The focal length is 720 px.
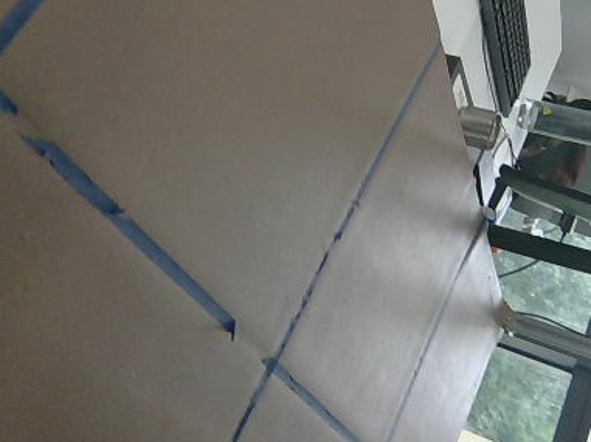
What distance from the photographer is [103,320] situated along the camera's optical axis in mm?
439

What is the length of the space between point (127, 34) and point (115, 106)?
39 mm

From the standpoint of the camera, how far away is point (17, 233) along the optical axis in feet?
1.23

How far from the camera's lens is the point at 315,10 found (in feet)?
1.79

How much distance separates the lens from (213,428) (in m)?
0.57

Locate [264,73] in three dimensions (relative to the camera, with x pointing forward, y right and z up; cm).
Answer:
(51.0, -2.2, 10.4)

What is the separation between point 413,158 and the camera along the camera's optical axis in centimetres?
77.4

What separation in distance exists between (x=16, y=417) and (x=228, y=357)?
0.18 m

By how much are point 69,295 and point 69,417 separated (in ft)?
0.25

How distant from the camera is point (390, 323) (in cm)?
82.0

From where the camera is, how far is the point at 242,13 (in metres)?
0.47

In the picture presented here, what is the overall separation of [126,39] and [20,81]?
0.225 feet

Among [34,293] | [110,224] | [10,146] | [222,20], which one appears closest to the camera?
[10,146]

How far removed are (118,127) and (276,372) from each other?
0.30 m

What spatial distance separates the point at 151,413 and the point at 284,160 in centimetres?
20.3

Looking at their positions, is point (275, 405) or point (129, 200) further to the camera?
point (275, 405)

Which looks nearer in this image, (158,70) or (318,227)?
(158,70)

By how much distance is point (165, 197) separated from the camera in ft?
1.49

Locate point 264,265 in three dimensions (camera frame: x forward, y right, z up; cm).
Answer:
(57.3, -2.4, -3.5)

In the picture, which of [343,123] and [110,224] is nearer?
[110,224]

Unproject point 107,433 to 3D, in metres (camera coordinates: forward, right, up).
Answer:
(0.466, -0.114, -0.130)

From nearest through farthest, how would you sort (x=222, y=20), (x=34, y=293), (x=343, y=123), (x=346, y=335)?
(x=34, y=293), (x=222, y=20), (x=343, y=123), (x=346, y=335)

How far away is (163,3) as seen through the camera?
415 mm
